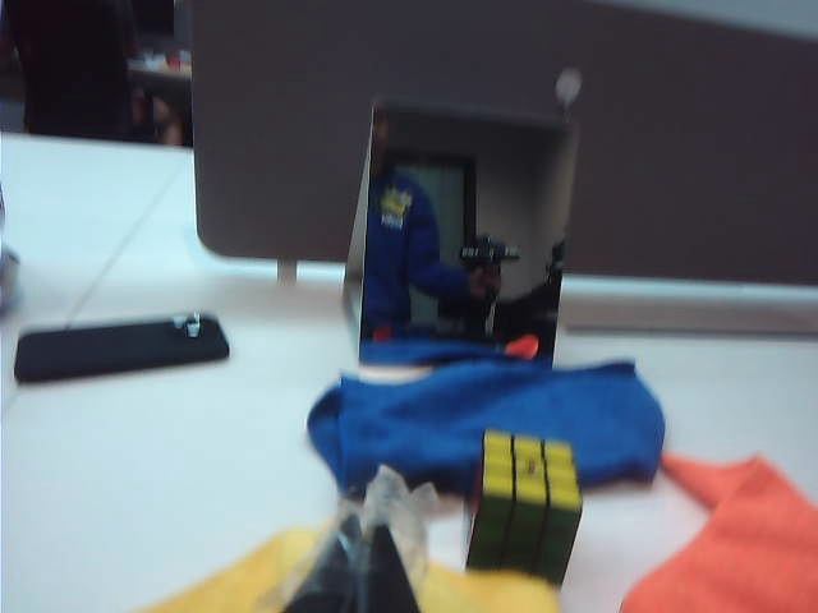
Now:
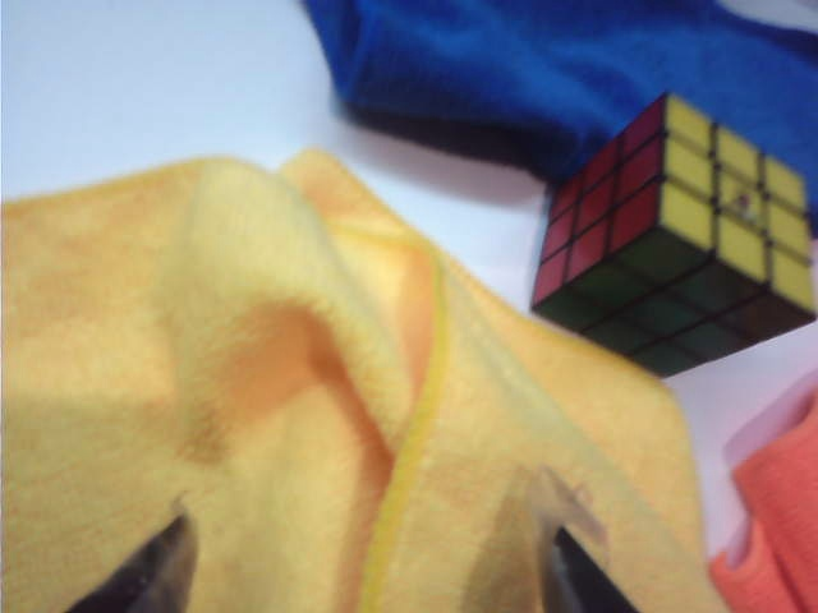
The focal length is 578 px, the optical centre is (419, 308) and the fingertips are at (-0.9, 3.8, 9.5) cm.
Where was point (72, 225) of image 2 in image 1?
[233, 581]
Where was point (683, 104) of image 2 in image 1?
[494, 432]
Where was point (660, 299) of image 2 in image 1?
[514, 531]
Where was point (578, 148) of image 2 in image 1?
[466, 472]
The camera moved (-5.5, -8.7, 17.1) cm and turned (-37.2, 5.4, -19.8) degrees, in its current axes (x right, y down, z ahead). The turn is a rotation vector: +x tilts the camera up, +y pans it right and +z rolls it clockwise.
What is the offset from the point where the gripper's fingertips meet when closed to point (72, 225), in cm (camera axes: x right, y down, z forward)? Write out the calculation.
In image 1: (233, 581)
Lens distortion: small
Corrected for the turn = (233, 581) rotated by (37.2, -5.4, 19.8) degrees = (164, 107)
Shift in y = 107 - 225 = -118 px
Pixels from centre = 107 - 308 = -201 px
Depth = (focal length * move down - pixels from centre * move ahead) / shift = (578 * (-8.7) - (-201) * 17.1) / (-118) = (-5028.6 - (-3437.1)) / (-118) = -1591.5 / (-118) = 13.5 cm
Right of the camera = (x - centre x) * depth / focal length = (72 - 419) * 13.5 / 578 = -8.1 cm
Down from the camera = (y - centre y) * depth / focal length = (225 - 308) * 13.5 / 578 = -1.9 cm
From the fingertips = (right, down, depth) - fingertips = (-8.1, -1.9, 13.5) - (-0.9, 3.8, 9.5) = (-7.2, -5.7, 4.0) cm
Between the fingers? no
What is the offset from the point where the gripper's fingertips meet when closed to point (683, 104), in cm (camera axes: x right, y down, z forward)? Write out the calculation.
In image 1: (494, 432)
Lens distortion: small
Corrected for the turn = (494, 432) rotated by (37.2, -5.4, 19.8) degrees = (461, 56)
Shift in x = 461 - 683 = -222 px
Pixels from centre = 461 - 419 = 42 px
Depth = (focal length * move right - pixels from centre * move ahead) / shift = (578 * (-5.5) - 42 * 17.1) / (-222) = (-3179 - 718.2) / (-222) = -3897.2 / (-222) = 17.6 cm
Right of the camera = (x - centre x) * depth / focal length = (683 - 419) * 17.6 / 578 = 8.0 cm
Down from the camera = (y - centre y) * depth / focal length = (104 - 308) * 17.6 / 578 = -6.2 cm
From the fingertips = (right, down, depth) - fingertips = (8.0, -6.2, 17.6) - (-0.9, 3.8, 9.5) = (8.9, -10.0, 8.1) cm
Between the fingers? no
